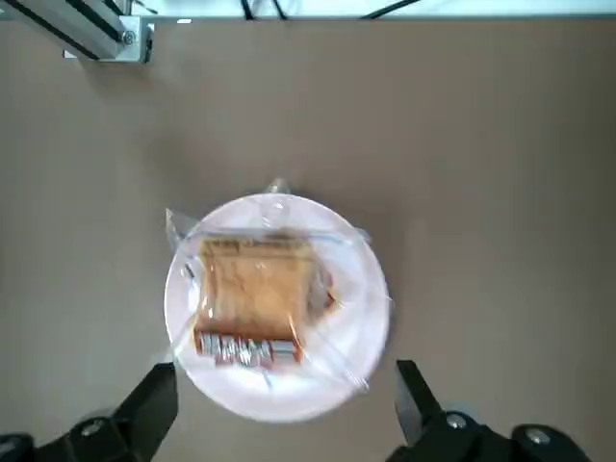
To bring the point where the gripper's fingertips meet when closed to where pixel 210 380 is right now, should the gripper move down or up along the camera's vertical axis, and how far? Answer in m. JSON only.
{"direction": "down", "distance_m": 0.072}

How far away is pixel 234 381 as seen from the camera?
319 millimetres

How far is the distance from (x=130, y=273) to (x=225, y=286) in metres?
0.167

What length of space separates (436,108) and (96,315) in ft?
1.156

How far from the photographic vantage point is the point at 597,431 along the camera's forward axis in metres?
0.294

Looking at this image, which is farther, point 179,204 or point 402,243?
point 179,204

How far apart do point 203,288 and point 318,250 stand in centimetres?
11.7

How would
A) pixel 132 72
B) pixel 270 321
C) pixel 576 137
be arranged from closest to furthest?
pixel 270 321
pixel 576 137
pixel 132 72

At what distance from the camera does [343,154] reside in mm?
315

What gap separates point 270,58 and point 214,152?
95 millimetres

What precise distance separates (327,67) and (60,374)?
14.63 inches

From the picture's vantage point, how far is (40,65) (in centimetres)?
34.6

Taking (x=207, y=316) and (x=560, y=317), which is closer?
(x=207, y=316)

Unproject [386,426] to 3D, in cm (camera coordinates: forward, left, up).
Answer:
(31.3, -6.5, -16.4)

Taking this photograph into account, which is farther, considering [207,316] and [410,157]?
[410,157]

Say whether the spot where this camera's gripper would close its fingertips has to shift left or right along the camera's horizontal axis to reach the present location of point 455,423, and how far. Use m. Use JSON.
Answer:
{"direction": "right", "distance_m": 0.046}

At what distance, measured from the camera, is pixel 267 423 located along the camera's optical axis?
0.325 metres

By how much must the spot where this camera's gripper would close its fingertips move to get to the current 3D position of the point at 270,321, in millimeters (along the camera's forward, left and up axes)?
(53, 13, 5)

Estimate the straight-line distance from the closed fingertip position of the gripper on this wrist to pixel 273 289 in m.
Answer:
0.062

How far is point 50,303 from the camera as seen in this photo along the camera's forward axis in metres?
0.347

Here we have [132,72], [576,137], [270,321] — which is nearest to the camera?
[270,321]

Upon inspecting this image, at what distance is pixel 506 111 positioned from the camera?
300mm

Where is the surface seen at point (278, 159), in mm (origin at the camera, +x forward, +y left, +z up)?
(321, 26, 63)

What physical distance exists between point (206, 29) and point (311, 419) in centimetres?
35.4

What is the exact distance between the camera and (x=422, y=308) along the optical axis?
30.9 centimetres

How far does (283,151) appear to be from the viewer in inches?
12.63

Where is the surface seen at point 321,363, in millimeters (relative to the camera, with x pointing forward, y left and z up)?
(310, -11, -109)
